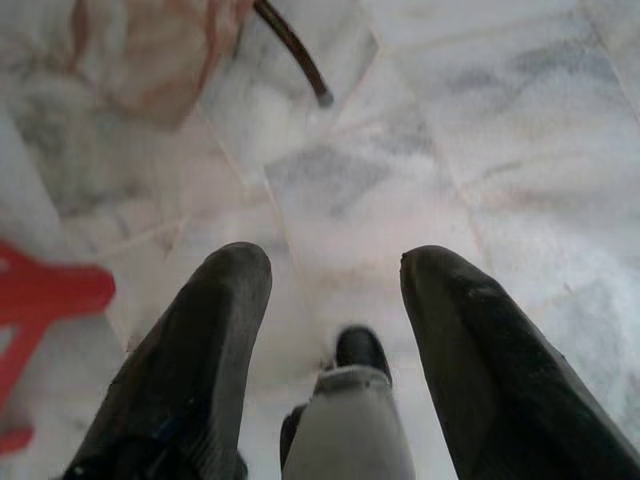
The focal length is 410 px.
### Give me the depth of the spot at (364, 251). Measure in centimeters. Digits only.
63.6

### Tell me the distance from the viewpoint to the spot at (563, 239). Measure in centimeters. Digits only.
60.5

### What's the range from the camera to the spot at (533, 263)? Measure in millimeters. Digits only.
607

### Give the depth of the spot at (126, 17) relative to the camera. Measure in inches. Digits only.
12.6

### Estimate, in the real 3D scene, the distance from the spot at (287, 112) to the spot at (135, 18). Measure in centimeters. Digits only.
36.2

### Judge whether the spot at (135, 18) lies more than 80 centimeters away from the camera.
no

